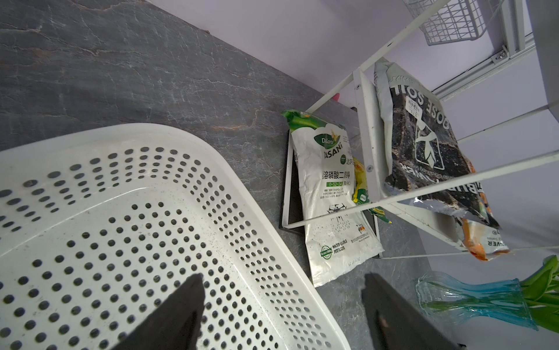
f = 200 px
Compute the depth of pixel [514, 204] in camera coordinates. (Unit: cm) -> 52.8 centimetres or so.
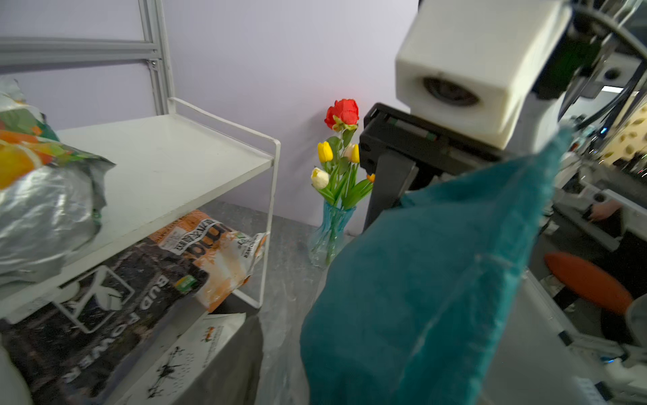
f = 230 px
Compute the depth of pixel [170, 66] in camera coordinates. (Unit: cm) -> 61.8 centimetres or so.
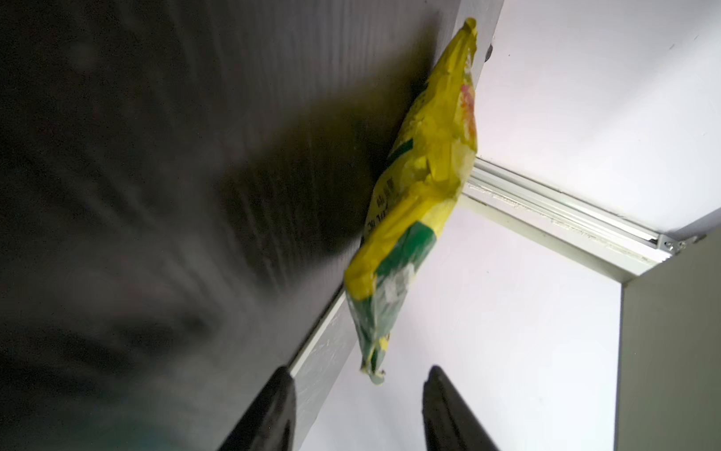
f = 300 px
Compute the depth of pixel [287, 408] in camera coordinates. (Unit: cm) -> 9.4 centimetres or so.
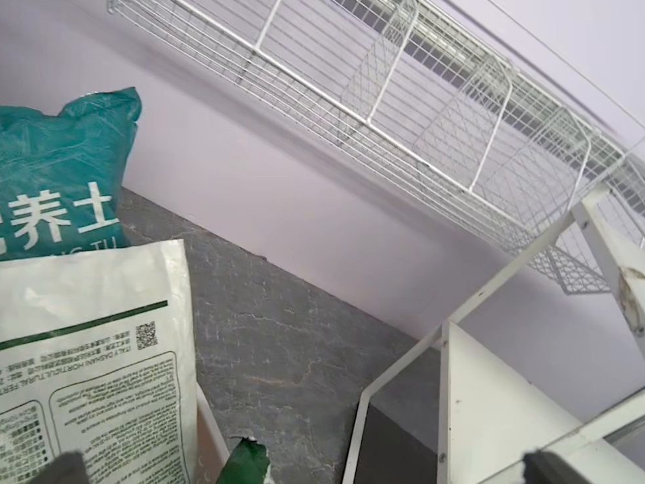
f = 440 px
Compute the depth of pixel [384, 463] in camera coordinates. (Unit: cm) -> 53.9 centimetres or so.
